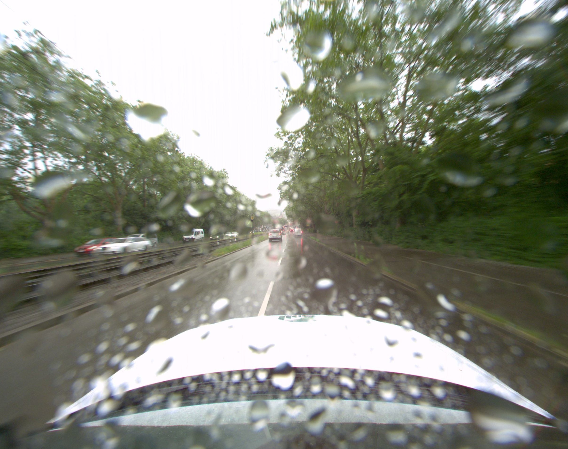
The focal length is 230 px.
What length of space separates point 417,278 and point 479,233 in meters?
4.95

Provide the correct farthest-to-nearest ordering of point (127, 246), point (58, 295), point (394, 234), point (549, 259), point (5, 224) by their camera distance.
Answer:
1. point (5, 224)
2. point (127, 246)
3. point (394, 234)
4. point (549, 259)
5. point (58, 295)

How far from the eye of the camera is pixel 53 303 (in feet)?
17.4

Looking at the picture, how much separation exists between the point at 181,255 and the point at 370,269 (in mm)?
12170

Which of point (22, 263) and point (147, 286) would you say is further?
point (22, 263)

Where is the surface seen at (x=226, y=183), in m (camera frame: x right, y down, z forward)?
(-15.98, -11.26, 64.73)

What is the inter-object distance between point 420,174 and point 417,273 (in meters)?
7.19

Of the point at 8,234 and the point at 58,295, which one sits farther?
the point at 8,234

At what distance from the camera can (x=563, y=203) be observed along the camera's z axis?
695 cm

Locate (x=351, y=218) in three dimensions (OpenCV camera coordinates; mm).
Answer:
(8850, -692, 29101)

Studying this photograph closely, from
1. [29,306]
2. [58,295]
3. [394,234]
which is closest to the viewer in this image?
[29,306]

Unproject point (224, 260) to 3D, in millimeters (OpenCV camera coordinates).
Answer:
(-3090, 1865, 12111)

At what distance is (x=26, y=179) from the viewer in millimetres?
23728

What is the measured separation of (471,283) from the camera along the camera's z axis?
5.41 metres

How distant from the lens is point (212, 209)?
68.6 metres

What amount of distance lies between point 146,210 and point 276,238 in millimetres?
22227

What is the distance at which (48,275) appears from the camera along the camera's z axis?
341 inches

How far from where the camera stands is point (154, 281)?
695cm

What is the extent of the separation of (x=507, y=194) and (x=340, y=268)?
6498 millimetres

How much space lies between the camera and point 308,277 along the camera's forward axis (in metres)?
7.16

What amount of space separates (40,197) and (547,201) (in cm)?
4019

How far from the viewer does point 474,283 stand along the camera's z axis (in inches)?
209
